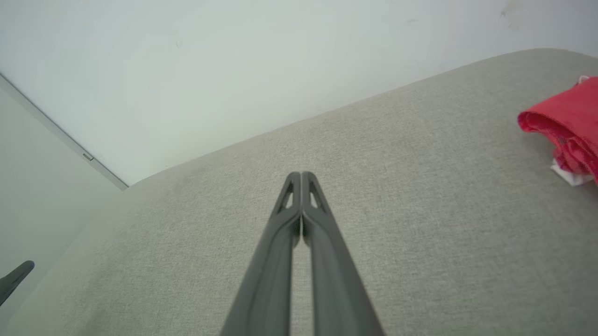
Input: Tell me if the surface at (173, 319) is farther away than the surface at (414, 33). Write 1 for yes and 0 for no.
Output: 0
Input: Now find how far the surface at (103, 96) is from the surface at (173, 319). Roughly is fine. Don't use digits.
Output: eighty-two centimetres
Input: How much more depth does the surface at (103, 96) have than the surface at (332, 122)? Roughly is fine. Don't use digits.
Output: thirty-two centimetres
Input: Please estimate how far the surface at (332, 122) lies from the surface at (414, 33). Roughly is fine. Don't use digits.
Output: thirty-three centimetres
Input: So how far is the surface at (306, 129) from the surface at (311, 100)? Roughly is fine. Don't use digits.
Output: twenty-four centimetres
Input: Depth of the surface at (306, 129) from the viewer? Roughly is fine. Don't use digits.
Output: forty-five centimetres
